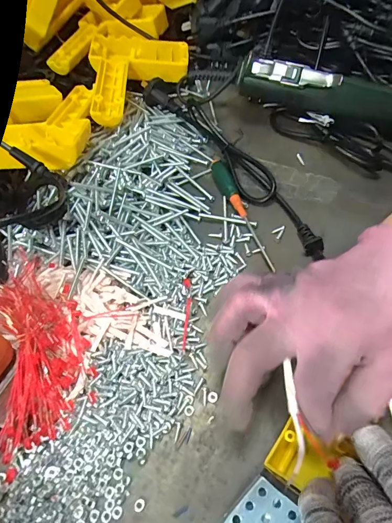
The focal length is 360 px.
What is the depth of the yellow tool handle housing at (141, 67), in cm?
41.6
